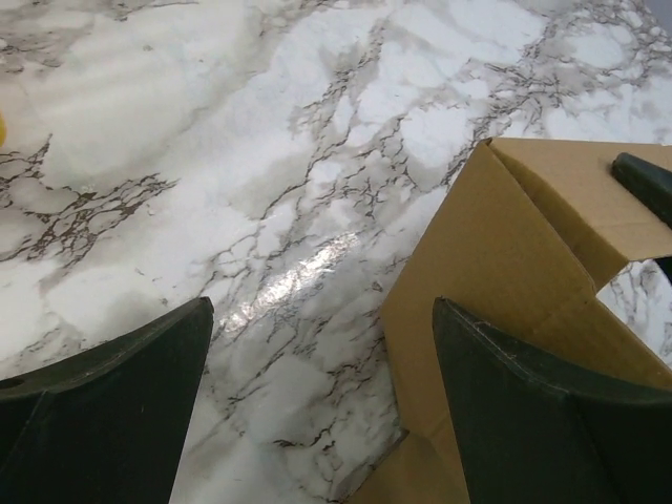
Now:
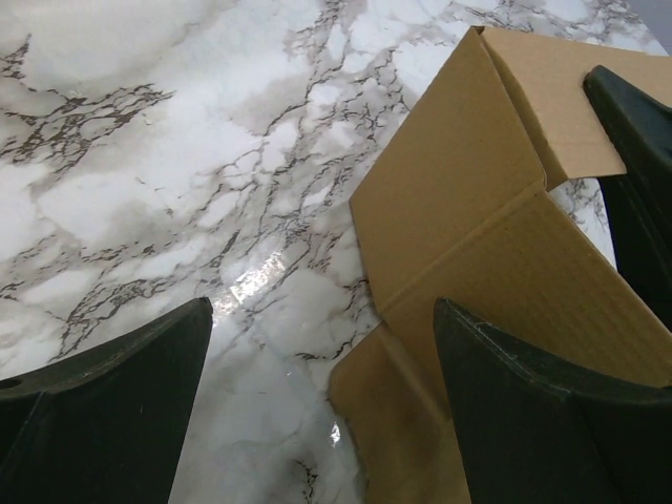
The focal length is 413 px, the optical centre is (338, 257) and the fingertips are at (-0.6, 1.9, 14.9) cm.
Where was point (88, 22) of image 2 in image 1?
[104, 116]
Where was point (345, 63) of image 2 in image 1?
[350, 136]
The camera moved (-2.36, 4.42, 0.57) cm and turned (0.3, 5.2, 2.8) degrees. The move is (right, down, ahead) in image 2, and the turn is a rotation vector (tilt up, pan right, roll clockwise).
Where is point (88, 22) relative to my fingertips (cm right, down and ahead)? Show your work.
In image 1: (104, 116)
Lens distortion: small
With the camera's turn undone = (104, 116) rotated by (-0.3, -5.2, -2.8) degrees = (45, 123)
Parallax in y = 123 - 22 = 101 px
Pixels from centre = 123 - 257 = -134 px
Depth = (focal length * move down - pixels from centre * move ahead) / parallax = (413 * 4.42 - (-134) * 0.57) / 101 = (1825.46 - (-76.38)) / 101 = 1901.84 / 101 = 18.8 cm
Right of the camera ≈ -11.5 cm
Down from the camera ≈ -10.8 cm
Offset = (right, down, depth) - fingertips = (-11.5, -10.8, 18.8) - (-0.6, 1.9, 14.9) = (-10.9, -12.7, 3.9) cm
Between the fingers? no
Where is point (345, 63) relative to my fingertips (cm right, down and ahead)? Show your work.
In image 1: (350, 136)
Lens distortion: small
With the camera's turn undone = (350, 136) rotated by (-0.3, -5.2, -2.8) degrees = (307, 139)
Parallax in y = 139 - 63 = 76 px
Pixels from centre = 139 - 257 = -118 px
Depth = (focal length * move down - pixels from centre * move ahead) / parallax = (413 * 4.42 - (-118) * 0.57) / 76 = (1825.46 - (-67.26)) / 76 = 1892.72 / 76 = 24.9 cm
Right of the camera = (x - centre x) * depth / focal length = (345 - 338) * 24.9 / 413 = 0.4 cm
Down from the camera = (y - centre y) * depth / focal length = (63 - 257) * 24.9 / 413 = -11.7 cm
Offset = (right, down, depth) - fingertips = (0.4, -11.7, 24.9) - (-0.6, 1.9, 14.9) = (1.0, -13.6, 10.0) cm
Between the fingers? no
